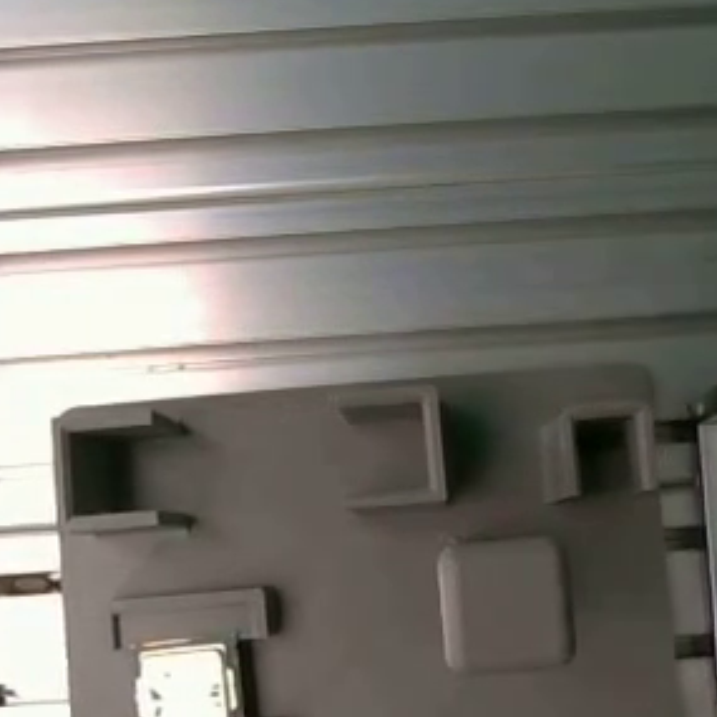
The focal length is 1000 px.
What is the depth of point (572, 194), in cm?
37.7
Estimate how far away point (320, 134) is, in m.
0.377
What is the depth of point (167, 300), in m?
0.373
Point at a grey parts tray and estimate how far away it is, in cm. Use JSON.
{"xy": [371, 610], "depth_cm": 36.0}
